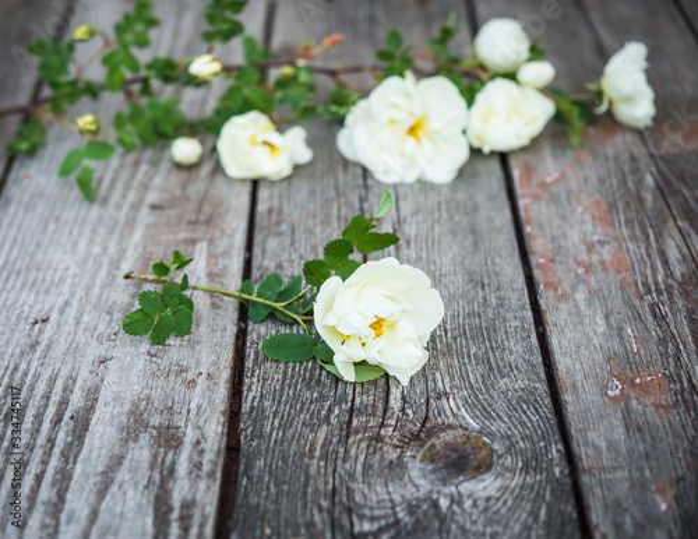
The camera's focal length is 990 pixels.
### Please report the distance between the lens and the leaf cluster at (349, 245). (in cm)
40.8 centimetres

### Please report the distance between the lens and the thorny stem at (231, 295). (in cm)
44.6 centimetres

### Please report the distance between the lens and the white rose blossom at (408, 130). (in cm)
50.9 centimetres

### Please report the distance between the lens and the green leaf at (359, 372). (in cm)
41.5 centimetres

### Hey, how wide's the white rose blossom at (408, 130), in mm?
67 millimetres

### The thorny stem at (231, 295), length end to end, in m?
0.086 metres

